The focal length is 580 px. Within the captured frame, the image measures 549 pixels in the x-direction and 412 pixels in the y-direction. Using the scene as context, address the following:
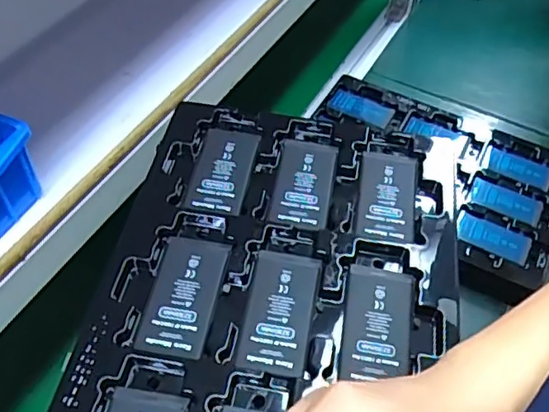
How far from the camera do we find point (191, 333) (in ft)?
1.179

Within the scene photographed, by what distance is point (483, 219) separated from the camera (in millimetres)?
675

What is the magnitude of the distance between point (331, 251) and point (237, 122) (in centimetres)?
14.6

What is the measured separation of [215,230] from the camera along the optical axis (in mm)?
413

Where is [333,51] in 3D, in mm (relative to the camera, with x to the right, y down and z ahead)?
(105, -273, 1030)

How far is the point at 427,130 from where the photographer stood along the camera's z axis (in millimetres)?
769

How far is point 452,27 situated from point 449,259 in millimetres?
676

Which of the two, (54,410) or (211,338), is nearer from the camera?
(54,410)

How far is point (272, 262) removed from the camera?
1.296ft

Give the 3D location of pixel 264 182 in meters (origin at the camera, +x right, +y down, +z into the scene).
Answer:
(-0.007, -0.017, 0.438)

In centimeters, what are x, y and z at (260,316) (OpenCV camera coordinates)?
(-0.9, 7.0, 37.1)

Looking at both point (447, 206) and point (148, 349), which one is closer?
point (148, 349)

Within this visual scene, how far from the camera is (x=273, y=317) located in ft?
1.212

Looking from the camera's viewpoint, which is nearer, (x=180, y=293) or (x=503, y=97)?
(x=180, y=293)

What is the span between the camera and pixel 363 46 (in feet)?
3.194

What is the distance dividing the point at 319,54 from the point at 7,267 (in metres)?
0.739

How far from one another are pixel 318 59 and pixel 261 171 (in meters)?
0.622

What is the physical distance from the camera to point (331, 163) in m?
0.449

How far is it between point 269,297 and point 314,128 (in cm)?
15.9

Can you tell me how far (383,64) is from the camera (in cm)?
88.2

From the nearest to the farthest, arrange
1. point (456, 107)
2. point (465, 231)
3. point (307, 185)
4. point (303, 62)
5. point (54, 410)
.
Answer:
point (54, 410)
point (307, 185)
point (465, 231)
point (456, 107)
point (303, 62)

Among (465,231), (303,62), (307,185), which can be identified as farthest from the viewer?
(303,62)

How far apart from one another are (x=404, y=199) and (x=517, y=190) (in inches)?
13.33
